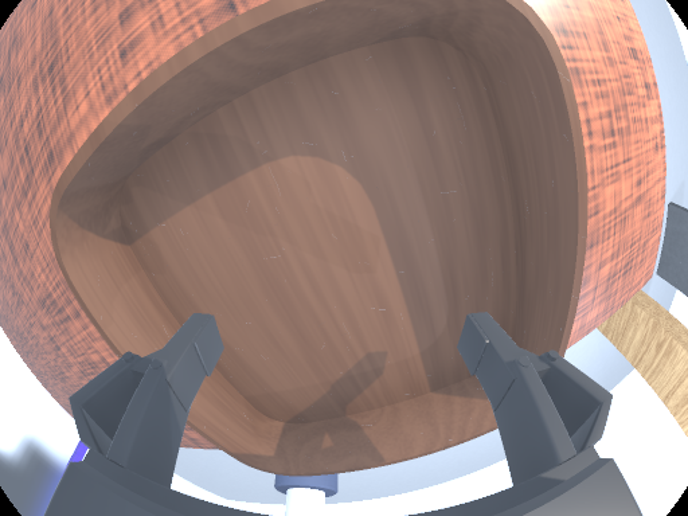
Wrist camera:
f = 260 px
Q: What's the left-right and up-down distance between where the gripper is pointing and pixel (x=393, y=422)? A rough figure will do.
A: 38 mm right, then 105 mm down
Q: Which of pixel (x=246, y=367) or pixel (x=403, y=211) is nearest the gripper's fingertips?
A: pixel (x=403, y=211)
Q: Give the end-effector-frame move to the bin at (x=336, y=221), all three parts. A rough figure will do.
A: 1 mm left, then 40 mm up, then 31 mm forward
